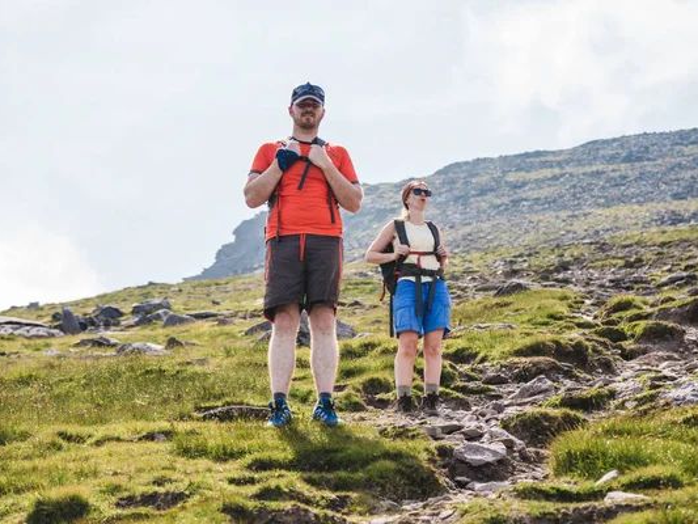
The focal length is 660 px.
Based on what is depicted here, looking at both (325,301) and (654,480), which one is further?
(325,301)

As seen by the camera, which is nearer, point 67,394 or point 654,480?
point 654,480

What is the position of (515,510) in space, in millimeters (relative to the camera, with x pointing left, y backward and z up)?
(-1279, -5117, -1909)

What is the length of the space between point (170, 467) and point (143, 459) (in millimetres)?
422

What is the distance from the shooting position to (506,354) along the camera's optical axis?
43.7 feet

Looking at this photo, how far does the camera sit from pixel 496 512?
508 cm

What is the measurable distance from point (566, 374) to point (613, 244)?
189 ft

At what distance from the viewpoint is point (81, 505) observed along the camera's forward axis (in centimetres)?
564

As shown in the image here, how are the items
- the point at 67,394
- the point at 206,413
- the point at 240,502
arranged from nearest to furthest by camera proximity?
1. the point at 240,502
2. the point at 206,413
3. the point at 67,394

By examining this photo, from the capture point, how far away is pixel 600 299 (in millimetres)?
23495

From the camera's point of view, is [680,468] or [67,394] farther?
[67,394]

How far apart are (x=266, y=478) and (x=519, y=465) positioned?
8.64ft

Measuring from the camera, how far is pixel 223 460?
6.90 m

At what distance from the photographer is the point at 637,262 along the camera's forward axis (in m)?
38.7

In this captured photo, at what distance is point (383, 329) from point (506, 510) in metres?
16.2

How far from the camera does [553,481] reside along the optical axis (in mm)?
6029

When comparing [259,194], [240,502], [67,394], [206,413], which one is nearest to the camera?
[240,502]

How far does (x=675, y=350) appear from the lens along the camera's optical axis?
13.4 metres

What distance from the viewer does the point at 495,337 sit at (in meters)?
15.0

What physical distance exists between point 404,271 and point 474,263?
210 feet

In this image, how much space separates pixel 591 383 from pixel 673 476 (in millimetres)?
5616

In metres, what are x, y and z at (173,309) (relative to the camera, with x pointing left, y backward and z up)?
(12.05, -45.62, -3.28)

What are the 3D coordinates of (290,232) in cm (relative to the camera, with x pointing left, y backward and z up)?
(70, -787, 35)
